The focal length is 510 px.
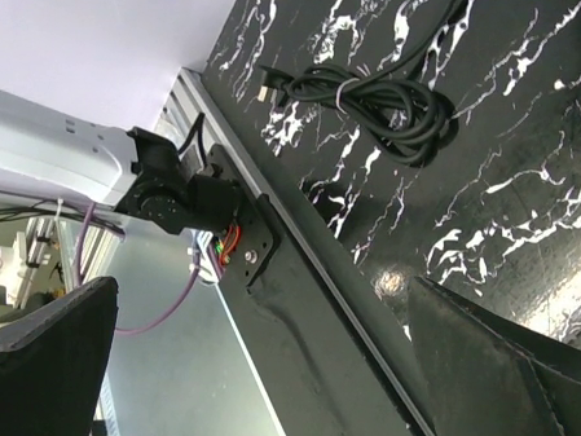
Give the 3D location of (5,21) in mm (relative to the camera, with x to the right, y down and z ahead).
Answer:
(-378, -261, 650)

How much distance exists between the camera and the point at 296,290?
0.48m

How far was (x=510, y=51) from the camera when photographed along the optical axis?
35.6 cm

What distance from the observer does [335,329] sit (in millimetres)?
439

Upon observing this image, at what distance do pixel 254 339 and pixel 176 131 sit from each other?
0.37 meters

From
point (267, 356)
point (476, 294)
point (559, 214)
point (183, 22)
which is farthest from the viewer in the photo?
point (183, 22)

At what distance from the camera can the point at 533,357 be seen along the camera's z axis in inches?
3.44

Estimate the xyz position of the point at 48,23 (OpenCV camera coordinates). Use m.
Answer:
(-0.331, -0.265, 0.673)

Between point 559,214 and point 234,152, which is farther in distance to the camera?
point 234,152

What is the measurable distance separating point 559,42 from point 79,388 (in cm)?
34.4

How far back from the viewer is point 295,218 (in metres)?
0.52

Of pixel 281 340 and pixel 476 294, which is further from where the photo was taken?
pixel 281 340

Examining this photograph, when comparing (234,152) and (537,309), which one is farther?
(234,152)

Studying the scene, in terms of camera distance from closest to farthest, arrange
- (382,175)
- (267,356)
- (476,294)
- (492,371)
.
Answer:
(492,371) < (476,294) < (382,175) < (267,356)

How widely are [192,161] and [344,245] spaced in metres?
0.29

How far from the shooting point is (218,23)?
2.524 feet

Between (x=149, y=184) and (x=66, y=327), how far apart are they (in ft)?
1.28

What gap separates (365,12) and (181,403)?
492 mm

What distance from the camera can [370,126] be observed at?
427mm

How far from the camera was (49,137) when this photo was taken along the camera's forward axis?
42.5cm

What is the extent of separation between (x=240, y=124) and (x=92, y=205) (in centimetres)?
34.3

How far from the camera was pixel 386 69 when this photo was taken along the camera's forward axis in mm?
426

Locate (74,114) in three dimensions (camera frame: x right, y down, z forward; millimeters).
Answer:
(-336, -161, 770)
